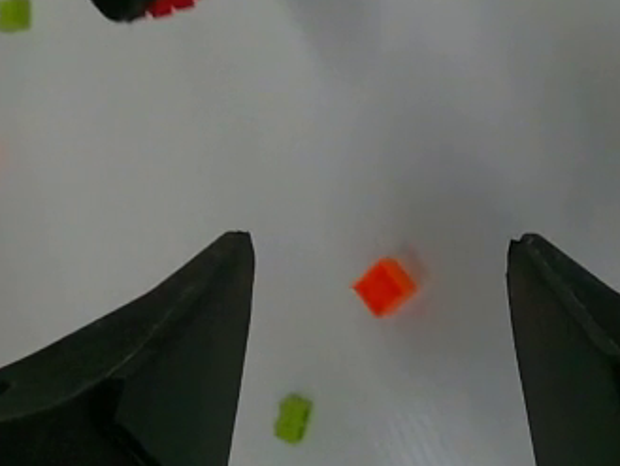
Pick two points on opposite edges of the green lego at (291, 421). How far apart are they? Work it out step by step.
Physical size: about 1.8 cm
Edges: (286, 440), (299, 395)
Size in the image = sqrt((299 - 286)^2 + (440 - 395)^2) = 47 px
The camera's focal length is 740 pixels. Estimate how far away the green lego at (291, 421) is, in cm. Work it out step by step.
Distance from the camera = focal length * physical size / size in the image = 740 * 1.8 / 47 = 28.3 cm
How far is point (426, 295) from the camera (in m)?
0.283
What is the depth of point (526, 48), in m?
0.281
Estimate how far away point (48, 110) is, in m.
0.362
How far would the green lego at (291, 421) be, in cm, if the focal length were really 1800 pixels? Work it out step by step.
Distance from the camera = focal length * physical size / size in the image = 1800 * 1.8 / 47 = 68.9 cm
